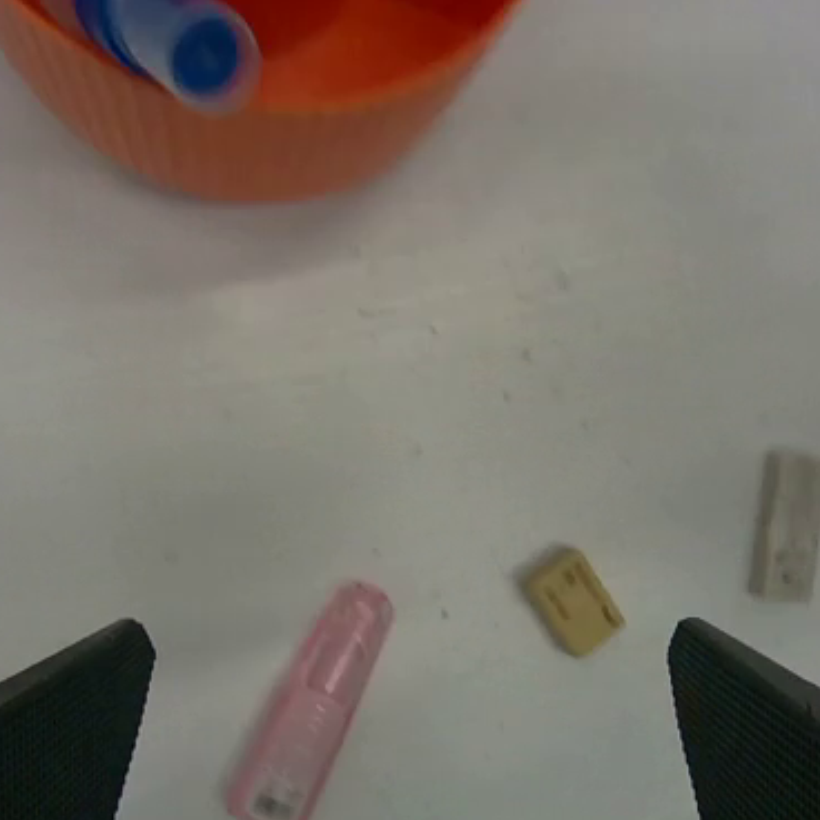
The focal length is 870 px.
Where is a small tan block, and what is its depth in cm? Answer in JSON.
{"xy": [796, 475], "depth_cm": 32.1}
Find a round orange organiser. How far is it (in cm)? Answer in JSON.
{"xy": [359, 72], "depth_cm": 27.4}
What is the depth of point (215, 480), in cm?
27.5
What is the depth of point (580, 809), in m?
0.312
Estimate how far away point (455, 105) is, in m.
0.288
